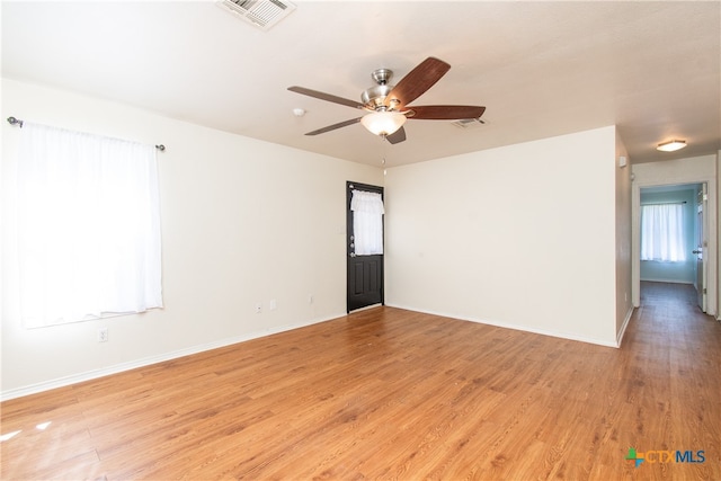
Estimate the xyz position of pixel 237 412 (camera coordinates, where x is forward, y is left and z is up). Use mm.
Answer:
(2410, 914, -1277)

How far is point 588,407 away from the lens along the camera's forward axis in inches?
96.3

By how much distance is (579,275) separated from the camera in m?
4.01

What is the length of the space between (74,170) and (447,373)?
12.6 feet

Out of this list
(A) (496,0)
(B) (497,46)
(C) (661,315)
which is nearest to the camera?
(A) (496,0)

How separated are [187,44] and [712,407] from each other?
4495 mm

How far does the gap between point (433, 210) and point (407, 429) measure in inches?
149

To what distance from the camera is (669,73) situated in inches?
97.0

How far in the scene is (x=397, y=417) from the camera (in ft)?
7.68

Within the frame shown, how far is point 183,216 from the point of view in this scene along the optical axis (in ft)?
11.7

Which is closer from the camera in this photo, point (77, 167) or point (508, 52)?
point (508, 52)

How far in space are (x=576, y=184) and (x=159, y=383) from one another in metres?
4.97

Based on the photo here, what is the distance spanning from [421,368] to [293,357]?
1.36m

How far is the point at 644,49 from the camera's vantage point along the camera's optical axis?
2.14 metres

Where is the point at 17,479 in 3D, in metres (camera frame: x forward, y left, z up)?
(1.76, 1.86, -1.29)

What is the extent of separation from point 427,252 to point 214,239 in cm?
331

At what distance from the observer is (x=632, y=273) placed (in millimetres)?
5680

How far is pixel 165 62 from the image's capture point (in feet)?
7.63

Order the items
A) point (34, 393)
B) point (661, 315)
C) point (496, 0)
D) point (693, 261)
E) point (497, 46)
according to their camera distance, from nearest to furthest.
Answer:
point (496, 0)
point (497, 46)
point (34, 393)
point (661, 315)
point (693, 261)

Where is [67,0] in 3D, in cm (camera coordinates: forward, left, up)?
(173, 156, 127)

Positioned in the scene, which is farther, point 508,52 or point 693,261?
point 693,261

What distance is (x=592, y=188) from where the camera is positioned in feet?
12.7

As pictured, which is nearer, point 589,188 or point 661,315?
point 589,188
